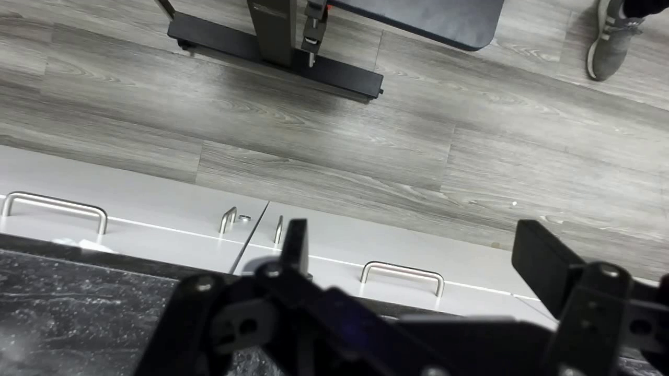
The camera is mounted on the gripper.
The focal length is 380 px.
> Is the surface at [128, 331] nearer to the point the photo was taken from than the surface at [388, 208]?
yep
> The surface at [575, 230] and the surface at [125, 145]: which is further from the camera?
Seen from the camera, of the surface at [575, 230] and the surface at [125, 145] the further one is the surface at [575, 230].
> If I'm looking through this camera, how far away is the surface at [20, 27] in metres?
Measured from the camera, the surface at [20, 27] is 1.16 meters away.
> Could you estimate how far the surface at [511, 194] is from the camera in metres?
Measured from the camera, the surface at [511, 194] is 1.38 meters away.
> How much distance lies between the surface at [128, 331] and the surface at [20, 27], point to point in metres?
Going straight from the surface at [128, 331] to the surface at [20, 27] covers 1.29 meters.
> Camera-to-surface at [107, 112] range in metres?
The surface at [107, 112] lies at roughly 1.21 meters from the camera.
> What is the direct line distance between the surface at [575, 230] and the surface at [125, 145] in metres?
The distance of the surface at [575, 230] from the surface at [125, 145] is about 1.60 meters.
